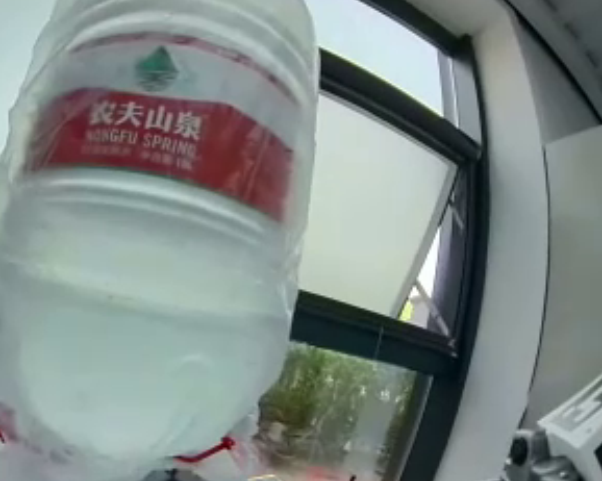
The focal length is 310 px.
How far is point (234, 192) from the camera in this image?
7.31 inches

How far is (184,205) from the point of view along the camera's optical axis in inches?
6.48

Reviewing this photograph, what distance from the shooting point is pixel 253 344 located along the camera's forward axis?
0.200 meters

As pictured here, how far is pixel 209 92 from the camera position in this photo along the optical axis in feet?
0.597

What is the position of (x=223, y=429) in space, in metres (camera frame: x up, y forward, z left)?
(-0.141, 0.204, 0.049)

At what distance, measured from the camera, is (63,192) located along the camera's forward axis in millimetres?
139

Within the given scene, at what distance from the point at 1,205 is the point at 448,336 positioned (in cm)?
133.8

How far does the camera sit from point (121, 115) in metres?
0.159

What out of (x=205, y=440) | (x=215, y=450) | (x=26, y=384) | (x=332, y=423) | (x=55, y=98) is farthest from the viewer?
(x=332, y=423)

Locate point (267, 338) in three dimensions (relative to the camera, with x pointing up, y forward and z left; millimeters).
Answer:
(-67, 213, 21)

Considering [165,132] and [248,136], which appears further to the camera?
[248,136]

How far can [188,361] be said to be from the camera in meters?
0.161

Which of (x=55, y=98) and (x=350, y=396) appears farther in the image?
(x=350, y=396)

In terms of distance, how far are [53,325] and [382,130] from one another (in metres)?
1.326

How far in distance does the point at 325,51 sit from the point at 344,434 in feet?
5.179

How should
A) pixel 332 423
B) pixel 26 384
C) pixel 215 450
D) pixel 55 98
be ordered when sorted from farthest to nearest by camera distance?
pixel 332 423 → pixel 215 450 → pixel 55 98 → pixel 26 384

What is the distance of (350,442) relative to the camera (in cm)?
138.9

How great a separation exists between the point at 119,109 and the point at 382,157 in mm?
1236

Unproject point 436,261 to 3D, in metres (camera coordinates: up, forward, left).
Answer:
(-0.072, 1.419, -0.578)

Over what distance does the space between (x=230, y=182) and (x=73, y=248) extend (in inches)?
3.77

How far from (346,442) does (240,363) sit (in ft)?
4.959

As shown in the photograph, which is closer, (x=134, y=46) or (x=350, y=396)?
(x=134, y=46)

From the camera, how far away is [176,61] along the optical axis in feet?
0.576
